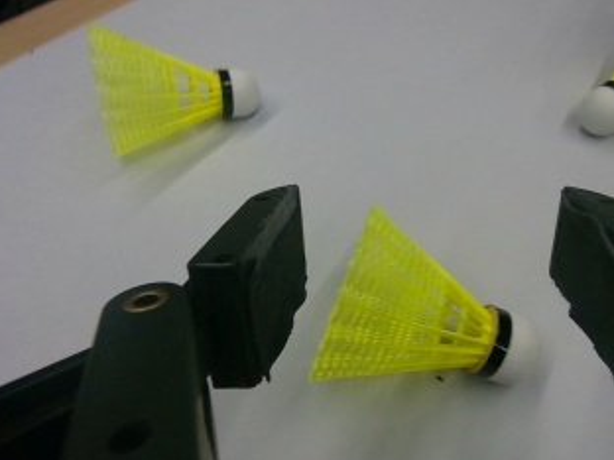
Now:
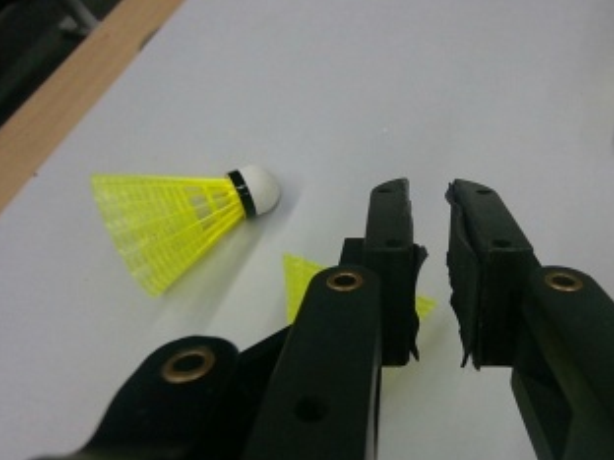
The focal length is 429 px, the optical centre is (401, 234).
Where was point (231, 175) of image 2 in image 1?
[220, 73]
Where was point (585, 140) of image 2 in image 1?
[539, 118]
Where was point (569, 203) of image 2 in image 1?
[515, 160]
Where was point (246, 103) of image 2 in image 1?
[250, 39]
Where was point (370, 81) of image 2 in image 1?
[365, 44]
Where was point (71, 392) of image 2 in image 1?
[3, 226]
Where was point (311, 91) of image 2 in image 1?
[311, 41]
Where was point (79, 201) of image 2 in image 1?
[68, 81]
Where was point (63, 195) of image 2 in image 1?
[54, 74]
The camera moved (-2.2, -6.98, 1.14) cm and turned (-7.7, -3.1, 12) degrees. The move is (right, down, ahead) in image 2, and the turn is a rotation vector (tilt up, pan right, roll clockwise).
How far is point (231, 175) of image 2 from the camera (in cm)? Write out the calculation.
Same point in image 1: (220, 73)
Lens distortion: small
Without the rotation = (220, 73) rotated by (7.7, 3.1, -12) degrees = (201, 50)
Shift in y = 50 - 175 = -125 px
Pixels from centre = 50 - 234 = -184 px
Depth = (focal length * move down - pixels from centre * move ahead) / shift = (429 * (-6.98) - (-184) * 1.14) / (-125) = (-2994.42 - (-209.76)) / (-125) = -2784.66 / (-125) = 22.3 cm
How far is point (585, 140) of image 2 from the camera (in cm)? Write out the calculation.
Same point in image 1: (539, 118)
Lens distortion: small
Without the rotation = (539, 118) rotated by (7.7, 3.1, -12) degrees = (537, 20)
Shift in y = 20 - 140 = -120 px
Pixels from centre = 20 - 234 = -214 px
Depth = (focal length * move down - pixels from centre * move ahead) / shift = (429 * (-6.98) - (-214) * 1.14) / (-120) = (-2994.42 - (-243.96)) / (-120) = -2750.46 / (-120) = 22.9 cm
